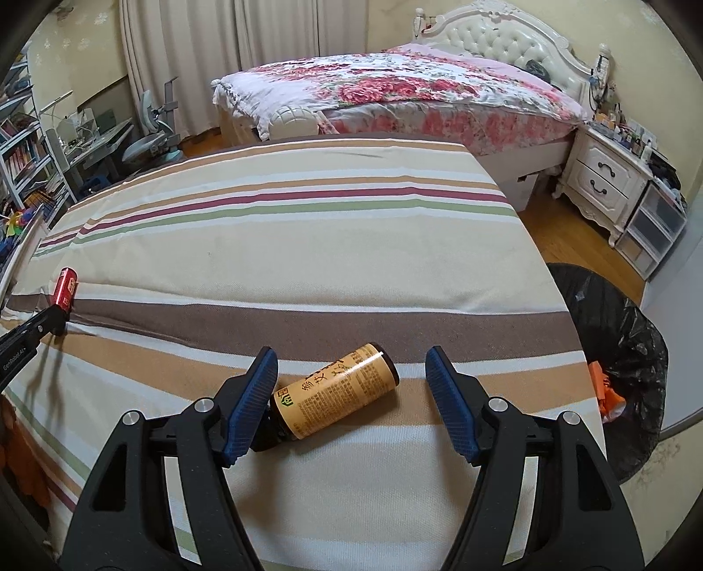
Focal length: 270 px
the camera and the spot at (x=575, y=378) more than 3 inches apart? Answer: yes
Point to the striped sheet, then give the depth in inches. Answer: (x=308, y=246), 7.3 inches
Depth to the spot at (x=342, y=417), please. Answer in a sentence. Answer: From where the picture was taken, the spot at (x=342, y=417) is about 4.2 inches away.
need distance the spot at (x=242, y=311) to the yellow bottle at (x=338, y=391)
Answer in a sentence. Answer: As the crow flies, the spot at (x=242, y=311) to the yellow bottle at (x=338, y=391) is 3.3 inches.
